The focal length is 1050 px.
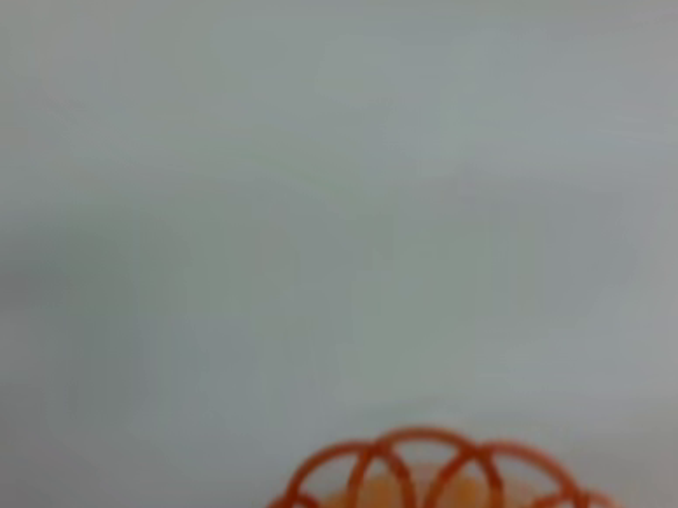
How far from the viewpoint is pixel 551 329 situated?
0.39 m

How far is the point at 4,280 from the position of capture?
0.40 meters

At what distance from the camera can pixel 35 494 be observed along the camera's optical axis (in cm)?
33.5

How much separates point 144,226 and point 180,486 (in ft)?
0.39

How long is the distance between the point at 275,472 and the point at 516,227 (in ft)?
0.47

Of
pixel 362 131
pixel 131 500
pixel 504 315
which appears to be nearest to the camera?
pixel 131 500

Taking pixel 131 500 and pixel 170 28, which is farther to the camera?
pixel 170 28

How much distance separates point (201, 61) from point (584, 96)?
171 mm

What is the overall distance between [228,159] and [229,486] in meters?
0.16

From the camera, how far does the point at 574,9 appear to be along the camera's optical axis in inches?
20.43

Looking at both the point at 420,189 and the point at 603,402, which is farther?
the point at 420,189

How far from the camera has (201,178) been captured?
43.6cm

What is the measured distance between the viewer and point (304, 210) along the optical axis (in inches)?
16.73

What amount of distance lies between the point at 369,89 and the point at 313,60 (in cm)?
3.3

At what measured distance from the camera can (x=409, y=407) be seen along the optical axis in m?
0.36

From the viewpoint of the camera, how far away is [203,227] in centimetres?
41.7

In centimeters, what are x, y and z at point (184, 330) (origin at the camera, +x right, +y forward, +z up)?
(-5.6, 38.2, -2.8)

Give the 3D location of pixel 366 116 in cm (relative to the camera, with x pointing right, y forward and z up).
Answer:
(1.2, 46.4, 6.0)

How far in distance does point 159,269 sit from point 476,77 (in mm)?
175

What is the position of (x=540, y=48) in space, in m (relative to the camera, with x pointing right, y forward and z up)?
(0.092, 0.498, 0.094)

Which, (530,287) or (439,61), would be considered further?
(439,61)

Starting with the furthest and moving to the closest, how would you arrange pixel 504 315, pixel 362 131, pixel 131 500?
pixel 362 131, pixel 504 315, pixel 131 500

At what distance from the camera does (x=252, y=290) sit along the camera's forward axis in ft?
1.30
